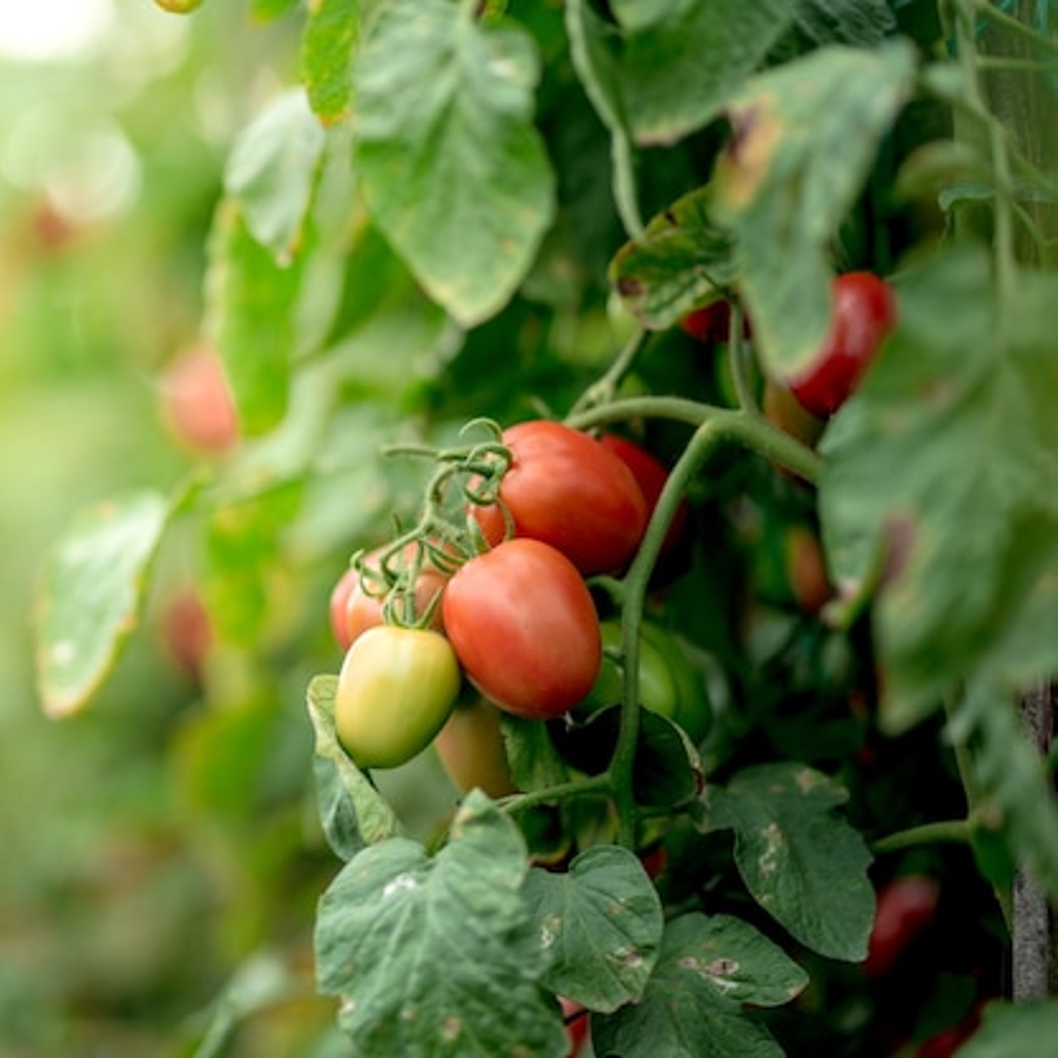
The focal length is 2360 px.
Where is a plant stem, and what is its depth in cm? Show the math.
Position in the image: (638, 617)
Edges: (617, 841), (714, 419)
Apparent size = sqrt((714 - 617)**2 + (841 - 419)**2) = 433 px
True size ~ 14.1 cm
Depth = focal length * true size / apparent size = 2360 * 14.1 / 433 = 76.8 cm
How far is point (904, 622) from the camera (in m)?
0.615
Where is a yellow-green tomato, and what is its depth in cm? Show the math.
Position in the image: (394, 693)
Edges: (359, 764), (424, 630)
Apparent size = sqrt((424 - 359)**2 + (764 - 630)**2) = 149 px
True size ~ 4.8 cm
Depth = focal length * true size / apparent size = 2360 * 4.8 / 149 = 76.0 cm
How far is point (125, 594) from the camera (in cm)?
94.8
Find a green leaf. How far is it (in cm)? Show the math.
Position in the image: (803, 183)
Edges: (762, 359), (838, 49)
Apparent size = sqrt((838 - 762)**2 + (359 - 49)**2) = 319 px
True size ~ 8.6 cm
Depth = focal length * true size / apparent size = 2360 * 8.6 / 319 = 63.6 cm
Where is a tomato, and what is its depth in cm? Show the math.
Position in the image: (523, 627)
Edges: (490, 551), (564, 714)
Apparent size = sqrt((564 - 490)**2 + (714 - 551)**2) = 179 px
True size ~ 5.7 cm
Depth = focal length * true size / apparent size = 2360 * 5.7 / 179 = 75.2 cm
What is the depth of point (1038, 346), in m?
0.619
